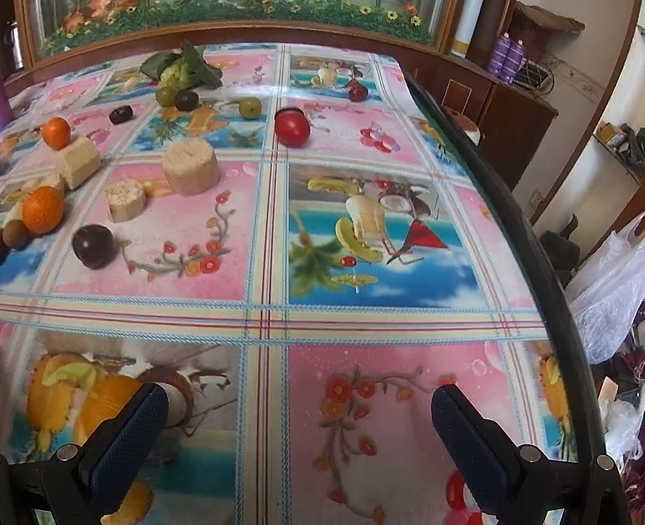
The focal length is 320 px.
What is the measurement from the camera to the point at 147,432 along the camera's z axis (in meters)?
0.078

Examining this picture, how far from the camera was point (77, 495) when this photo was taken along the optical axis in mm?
37

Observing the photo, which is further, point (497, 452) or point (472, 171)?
point (472, 171)

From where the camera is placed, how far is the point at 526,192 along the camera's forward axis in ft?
4.346

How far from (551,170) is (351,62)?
126.2cm

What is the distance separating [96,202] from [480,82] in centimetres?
134.6

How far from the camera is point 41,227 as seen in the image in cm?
14.8

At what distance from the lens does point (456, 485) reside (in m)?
0.106

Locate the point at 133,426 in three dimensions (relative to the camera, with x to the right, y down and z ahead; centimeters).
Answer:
(-5.5, 4.7, 7.0)

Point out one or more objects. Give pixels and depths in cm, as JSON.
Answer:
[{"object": "orange", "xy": [43, 210], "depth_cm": 14.6}, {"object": "tomato", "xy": [293, 127], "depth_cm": 23.9}]

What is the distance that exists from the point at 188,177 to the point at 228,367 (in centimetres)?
12.4

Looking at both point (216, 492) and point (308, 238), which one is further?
point (308, 238)

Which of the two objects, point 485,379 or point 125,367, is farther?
point 485,379

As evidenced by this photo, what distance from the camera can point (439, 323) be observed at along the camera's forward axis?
16.3 cm

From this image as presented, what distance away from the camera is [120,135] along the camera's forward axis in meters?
0.246

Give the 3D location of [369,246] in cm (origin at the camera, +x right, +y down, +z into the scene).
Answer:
(2.9, -1.0, 19.2)

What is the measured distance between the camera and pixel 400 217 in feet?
0.707

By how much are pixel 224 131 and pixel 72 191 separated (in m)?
0.144
